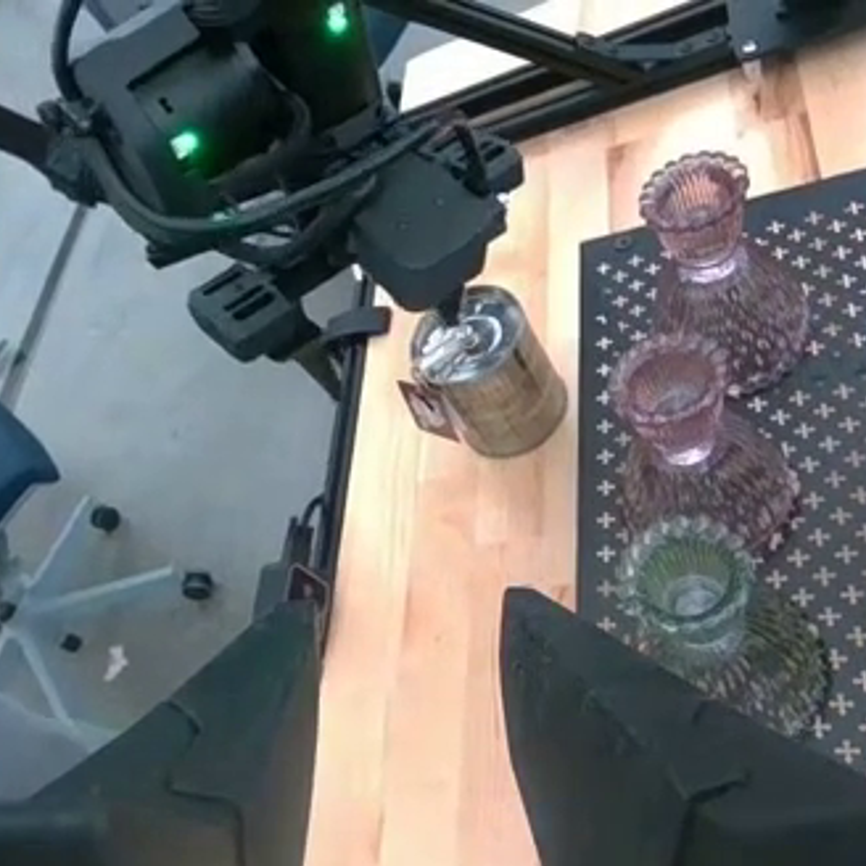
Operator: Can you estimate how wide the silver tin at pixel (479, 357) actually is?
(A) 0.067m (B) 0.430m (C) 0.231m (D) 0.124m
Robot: (A) 0.067m
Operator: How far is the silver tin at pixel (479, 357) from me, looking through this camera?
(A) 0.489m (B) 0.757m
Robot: (A) 0.489m
